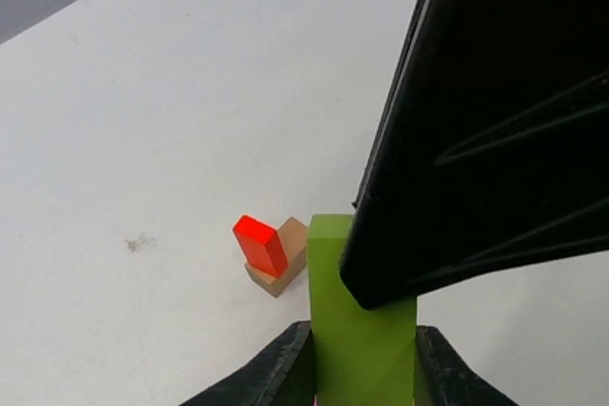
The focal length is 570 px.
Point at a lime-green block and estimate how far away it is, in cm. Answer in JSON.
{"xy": [361, 330], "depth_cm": 13.1}
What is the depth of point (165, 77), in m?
0.490
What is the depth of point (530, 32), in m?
0.083
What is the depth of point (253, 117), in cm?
47.2
